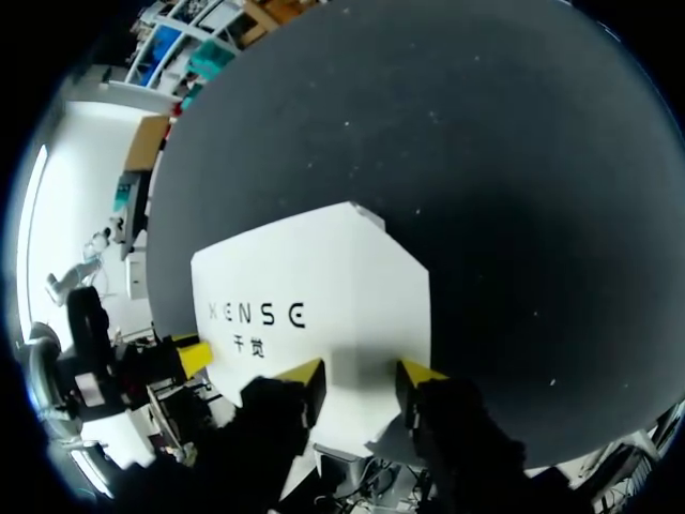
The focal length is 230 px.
> Estimate the true distance between the surface at <180, 252> and the box at <309, 278>. No need to be exact. Spell it out.
thirty-four centimetres
> Estimate the true distance between the surface at <305, 391> and the surface at <306, 278>. No need to be exact. Spell it out.
seven centimetres
> Estimate the true distance between the surface at <217, 169> and the surface at <254, 310>. No need to be exact. Spell it out.
twenty-three centimetres
> Estimate the true distance between the surface at <171, 269> and the surface at <519, 202>. No need to be exact. Spell it out.
fifty-one centimetres
> How far off is the box at <309, 278> from whoever took this picture? No need to be exact. Spell it out.
twelve centimetres
> Estimate how far from the lens the surface at <306, 278> is. No need to be exact. Spell it out.
twelve centimetres
